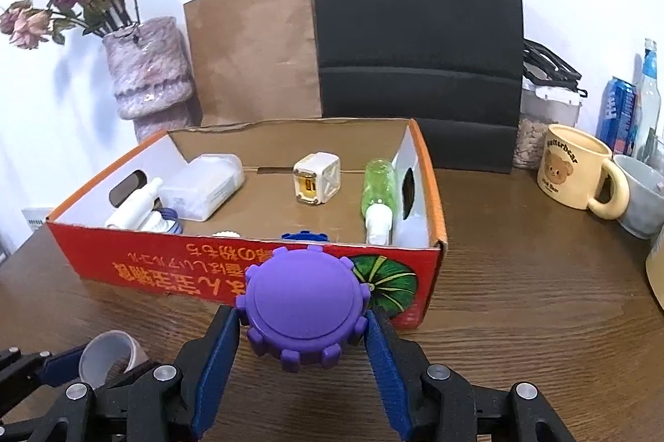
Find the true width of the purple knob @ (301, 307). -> Around 4.8 cm.
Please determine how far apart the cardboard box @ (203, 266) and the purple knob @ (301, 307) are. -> Around 9.9 cm.
